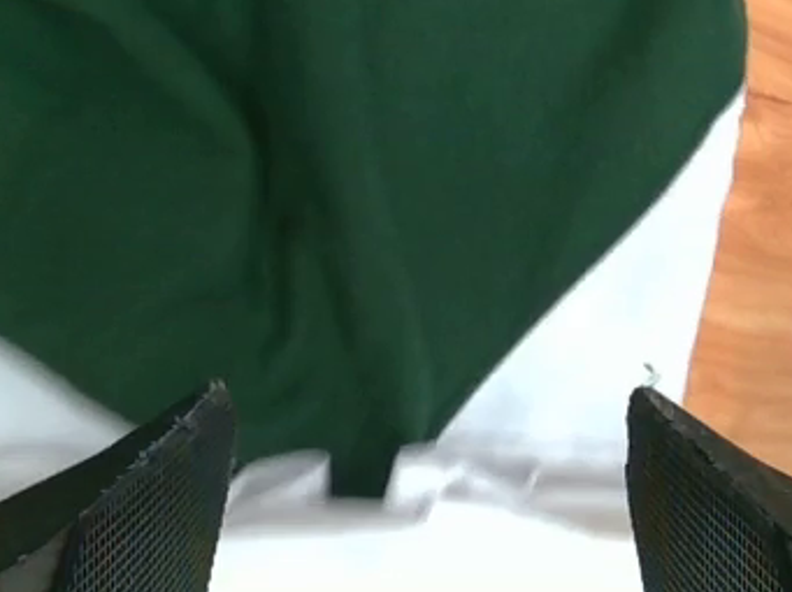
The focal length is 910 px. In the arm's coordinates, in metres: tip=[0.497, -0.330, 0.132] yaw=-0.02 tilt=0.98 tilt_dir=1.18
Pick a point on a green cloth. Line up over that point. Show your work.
Green cloth: at (270, 87)
Where the gripper would land: (252, 384)
Offset right in the image ≈ 0.000 m
Offset up in the image ≈ 0.074 m
Image right, in the arm's axes = (cos(yaw), sin(yaw)) = (cos(-0.02), sin(-0.02)) = (1.000, -0.020)
Image up, in the arm's axes = (-sin(yaw), cos(yaw)) = (0.020, 1.000)
Move = offset right × image right + offset up × image up = 0.000 × (1.000, -0.020) + 0.074 × (0.020, 1.000) = (0.001, 0.074) m
Target = tip + move = (0.497, -0.330) + (0.001, 0.074) = (0.498, -0.256) m
Length of the move = √(0.001² + 0.074²) = 0.074 m
Lined up already (within 0.02 m)? 0.074 ≥ 0.02, so no
